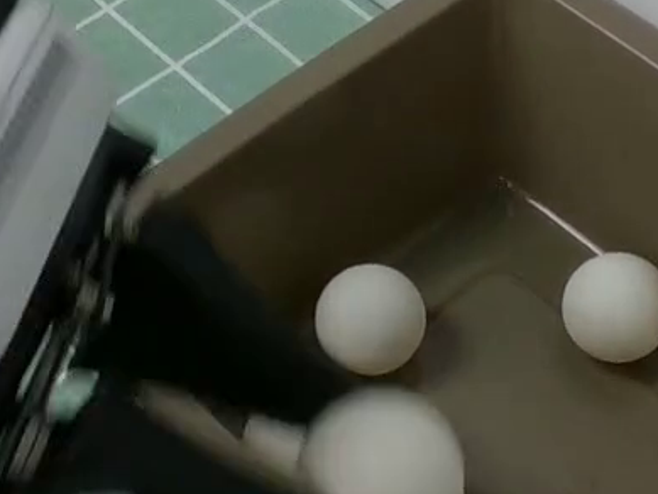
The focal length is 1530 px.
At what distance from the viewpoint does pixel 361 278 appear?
58.0cm

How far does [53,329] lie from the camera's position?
336 mm

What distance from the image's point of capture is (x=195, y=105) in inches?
26.46

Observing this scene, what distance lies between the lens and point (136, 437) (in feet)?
1.053

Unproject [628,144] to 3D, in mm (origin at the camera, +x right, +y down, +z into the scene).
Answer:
(111, -38, 565)

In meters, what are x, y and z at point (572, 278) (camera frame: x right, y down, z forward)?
(0.094, 0.012, 0.587)

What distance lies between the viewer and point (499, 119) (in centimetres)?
61.6

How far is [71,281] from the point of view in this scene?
344 mm

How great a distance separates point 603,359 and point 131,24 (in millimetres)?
271

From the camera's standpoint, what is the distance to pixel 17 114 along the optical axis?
0.317 metres

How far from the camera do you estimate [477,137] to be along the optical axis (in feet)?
2.042

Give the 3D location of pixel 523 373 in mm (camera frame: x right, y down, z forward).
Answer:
(74, 48, 585)

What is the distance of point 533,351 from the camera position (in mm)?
590
